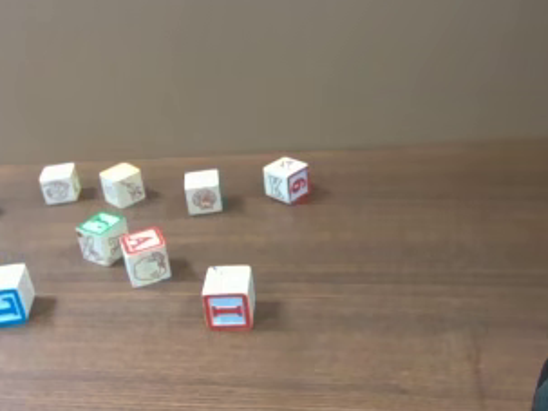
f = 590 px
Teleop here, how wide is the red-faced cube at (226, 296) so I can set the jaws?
The red-faced cube at (226, 296) measures 1.3 in across.
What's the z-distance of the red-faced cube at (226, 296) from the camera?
Relative to the camera, the red-faced cube at (226, 296) sits at a depth of 14.7 in.
